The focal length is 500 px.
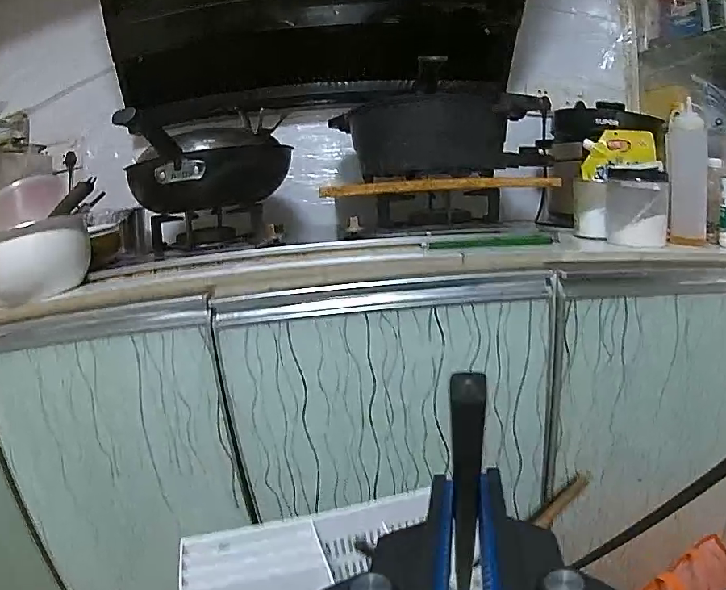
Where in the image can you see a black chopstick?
(465, 473)

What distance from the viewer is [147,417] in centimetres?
64.3

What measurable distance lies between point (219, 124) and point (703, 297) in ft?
3.512

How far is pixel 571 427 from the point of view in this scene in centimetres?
64.7

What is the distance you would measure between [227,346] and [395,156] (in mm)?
426

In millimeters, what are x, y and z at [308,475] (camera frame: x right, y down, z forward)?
(-83, 250, 668)

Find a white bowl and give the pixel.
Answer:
[32,257]

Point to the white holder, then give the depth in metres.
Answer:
(251, 554), 0.304 metres

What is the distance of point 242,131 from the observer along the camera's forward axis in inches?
31.80

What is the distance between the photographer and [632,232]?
656mm

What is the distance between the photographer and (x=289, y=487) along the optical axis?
2.204ft

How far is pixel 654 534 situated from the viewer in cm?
70.1

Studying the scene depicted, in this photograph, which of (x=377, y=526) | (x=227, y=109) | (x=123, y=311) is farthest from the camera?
(x=227, y=109)

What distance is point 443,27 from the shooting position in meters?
0.947

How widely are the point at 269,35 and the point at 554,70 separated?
68.5cm

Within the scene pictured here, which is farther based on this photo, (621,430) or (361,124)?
(361,124)

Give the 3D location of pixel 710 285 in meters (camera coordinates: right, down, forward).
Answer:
(0.513, -0.032, 0.614)

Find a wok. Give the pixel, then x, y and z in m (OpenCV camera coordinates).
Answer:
[211, 167], at (-0.249, -0.209, 0.765)

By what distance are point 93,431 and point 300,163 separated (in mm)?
750

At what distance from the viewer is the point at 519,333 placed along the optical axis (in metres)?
0.632

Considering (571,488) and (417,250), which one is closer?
(571,488)

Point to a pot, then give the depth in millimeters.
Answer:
(427, 130), 800 millimeters
